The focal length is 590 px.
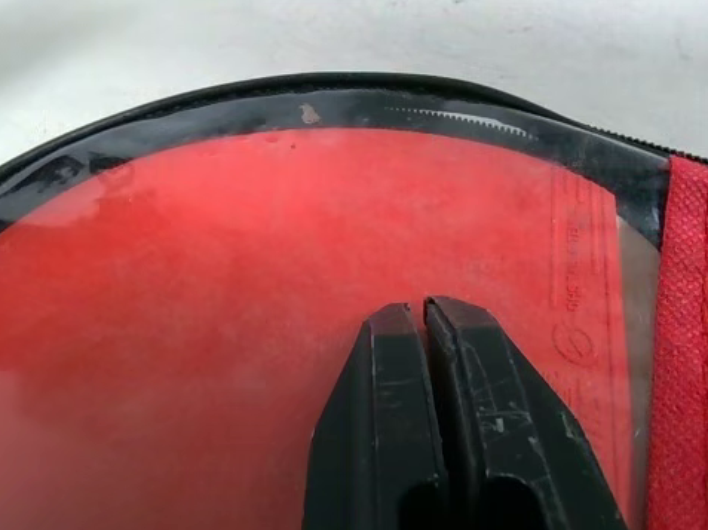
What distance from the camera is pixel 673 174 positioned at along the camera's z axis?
120mm

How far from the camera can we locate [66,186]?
0.14 metres

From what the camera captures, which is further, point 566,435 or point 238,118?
point 238,118

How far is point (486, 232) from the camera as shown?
120 mm

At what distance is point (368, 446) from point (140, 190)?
3.66 inches

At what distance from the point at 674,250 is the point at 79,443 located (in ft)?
0.38

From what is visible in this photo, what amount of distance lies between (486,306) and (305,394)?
0.04 meters

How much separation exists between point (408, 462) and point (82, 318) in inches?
3.20

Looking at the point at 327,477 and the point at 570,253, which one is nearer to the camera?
the point at 327,477

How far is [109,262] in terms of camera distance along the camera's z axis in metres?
0.12

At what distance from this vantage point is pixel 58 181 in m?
0.14

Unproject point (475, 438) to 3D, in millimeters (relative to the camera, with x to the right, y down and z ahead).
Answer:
(13, 19, 64)

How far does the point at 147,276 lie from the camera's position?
12.0 centimetres

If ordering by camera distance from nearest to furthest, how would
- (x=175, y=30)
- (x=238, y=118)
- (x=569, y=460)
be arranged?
1. (x=569, y=460)
2. (x=238, y=118)
3. (x=175, y=30)

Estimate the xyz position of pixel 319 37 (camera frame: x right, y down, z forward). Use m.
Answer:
(-0.012, -0.079, 0.201)

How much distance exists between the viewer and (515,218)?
121mm

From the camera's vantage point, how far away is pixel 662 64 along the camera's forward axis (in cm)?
17.6

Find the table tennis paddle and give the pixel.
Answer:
(227, 297)
